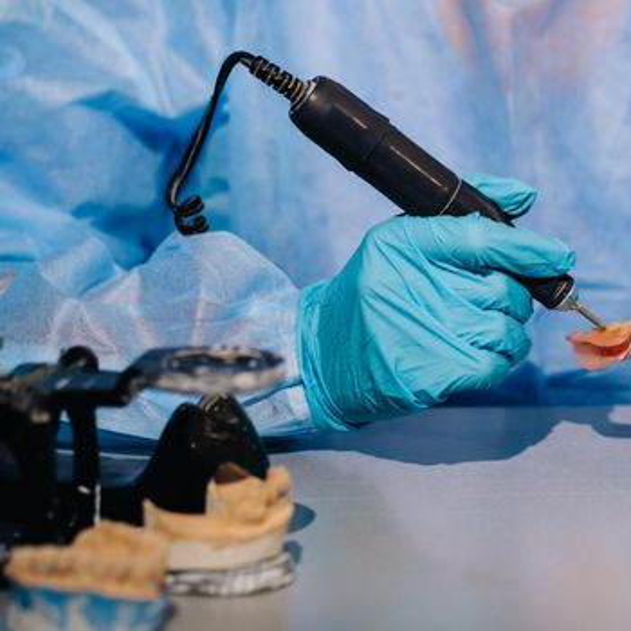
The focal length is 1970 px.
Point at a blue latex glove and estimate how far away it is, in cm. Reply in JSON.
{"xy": [422, 312], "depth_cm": 90.9}
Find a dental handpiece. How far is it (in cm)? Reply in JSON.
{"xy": [397, 164], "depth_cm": 88.4}
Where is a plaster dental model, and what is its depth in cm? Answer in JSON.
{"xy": [229, 536], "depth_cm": 73.6}
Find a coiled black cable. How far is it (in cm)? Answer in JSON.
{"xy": [186, 164], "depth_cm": 90.3}
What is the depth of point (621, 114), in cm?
105.2
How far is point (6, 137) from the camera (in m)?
1.012
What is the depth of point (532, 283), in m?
0.912
